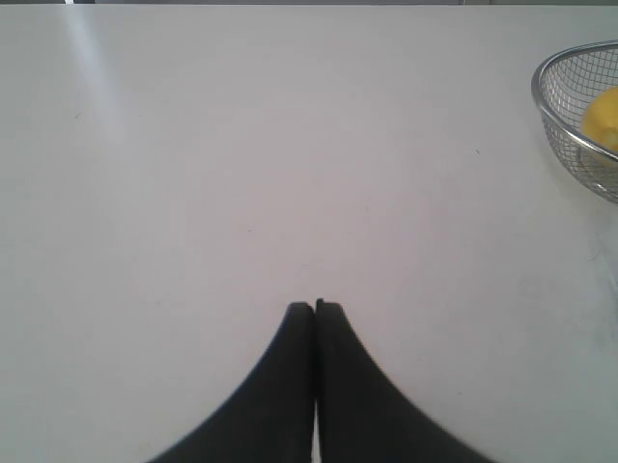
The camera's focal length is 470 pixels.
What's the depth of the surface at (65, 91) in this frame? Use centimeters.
48.3
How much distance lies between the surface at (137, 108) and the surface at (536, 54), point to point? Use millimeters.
430
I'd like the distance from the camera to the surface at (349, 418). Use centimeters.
7.0
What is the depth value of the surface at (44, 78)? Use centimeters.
50.2
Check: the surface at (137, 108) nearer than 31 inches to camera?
yes
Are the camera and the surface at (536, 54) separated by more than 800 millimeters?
no
